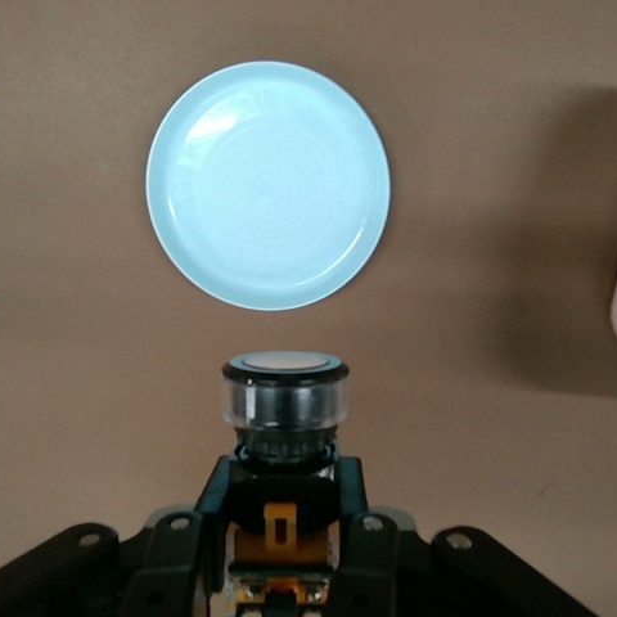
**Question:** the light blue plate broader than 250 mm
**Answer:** No

